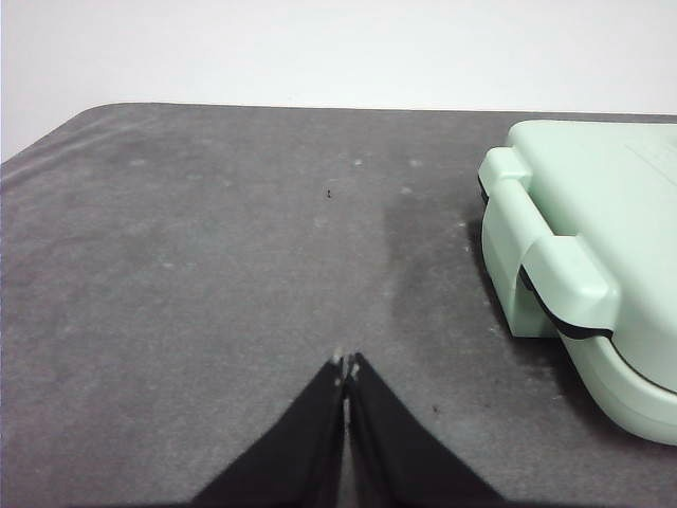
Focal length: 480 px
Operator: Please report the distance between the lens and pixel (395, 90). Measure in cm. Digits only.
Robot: 68.0
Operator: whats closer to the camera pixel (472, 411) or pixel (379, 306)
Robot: pixel (472, 411)
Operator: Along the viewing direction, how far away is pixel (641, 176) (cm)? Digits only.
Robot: 29.2
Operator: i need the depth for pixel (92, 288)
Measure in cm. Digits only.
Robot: 33.5
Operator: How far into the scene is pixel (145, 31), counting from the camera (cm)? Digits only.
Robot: 63.9
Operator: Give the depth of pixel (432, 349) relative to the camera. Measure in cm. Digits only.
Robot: 29.0
